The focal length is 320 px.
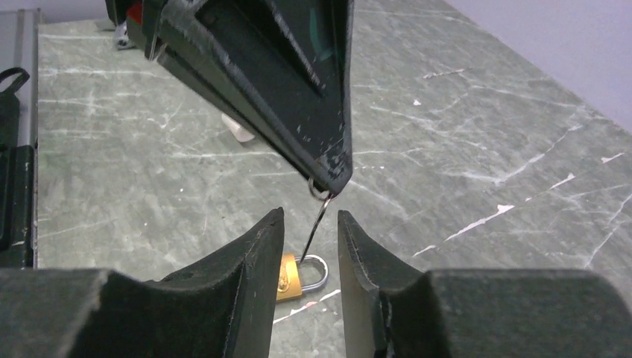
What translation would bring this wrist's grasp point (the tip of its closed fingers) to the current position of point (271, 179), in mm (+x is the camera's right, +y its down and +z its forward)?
(-46, -17, 183)

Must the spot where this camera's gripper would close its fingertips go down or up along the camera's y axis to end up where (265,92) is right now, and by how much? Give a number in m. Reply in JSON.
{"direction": "up", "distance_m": 0.046}

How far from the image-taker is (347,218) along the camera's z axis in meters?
0.134

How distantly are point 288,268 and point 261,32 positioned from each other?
0.665 feet

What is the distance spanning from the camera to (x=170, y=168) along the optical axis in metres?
0.325

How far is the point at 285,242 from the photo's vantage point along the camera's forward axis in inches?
11.47

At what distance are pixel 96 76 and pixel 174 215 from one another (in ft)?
0.784

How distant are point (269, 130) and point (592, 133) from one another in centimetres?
52.3

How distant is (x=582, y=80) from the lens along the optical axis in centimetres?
49.5

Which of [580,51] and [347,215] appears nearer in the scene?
[347,215]

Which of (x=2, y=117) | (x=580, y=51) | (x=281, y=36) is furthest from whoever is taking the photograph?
(x=580, y=51)

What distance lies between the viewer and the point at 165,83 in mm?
405

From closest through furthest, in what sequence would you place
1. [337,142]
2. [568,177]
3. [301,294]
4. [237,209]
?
[337,142]
[301,294]
[237,209]
[568,177]

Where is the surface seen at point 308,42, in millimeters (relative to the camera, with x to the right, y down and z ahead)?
(-4, -44, 105)

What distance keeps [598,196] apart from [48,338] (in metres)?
0.490

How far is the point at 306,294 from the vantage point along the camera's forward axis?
26.5cm

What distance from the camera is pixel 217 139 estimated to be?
0.358 m

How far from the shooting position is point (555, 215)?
34.7 centimetres

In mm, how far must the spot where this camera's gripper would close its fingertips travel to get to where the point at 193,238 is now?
175

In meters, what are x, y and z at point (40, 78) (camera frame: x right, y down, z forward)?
(-0.339, -0.119, 0.385)

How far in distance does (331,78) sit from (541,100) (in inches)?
19.66

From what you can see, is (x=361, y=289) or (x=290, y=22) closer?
(x=361, y=289)

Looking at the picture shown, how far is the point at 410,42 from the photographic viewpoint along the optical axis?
0.542 metres

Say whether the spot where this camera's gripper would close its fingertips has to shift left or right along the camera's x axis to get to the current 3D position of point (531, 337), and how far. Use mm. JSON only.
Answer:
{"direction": "right", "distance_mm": 25}

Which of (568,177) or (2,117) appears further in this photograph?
(568,177)

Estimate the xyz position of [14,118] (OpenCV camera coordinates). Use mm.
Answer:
(-323, -62, 336)

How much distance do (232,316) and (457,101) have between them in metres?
0.463
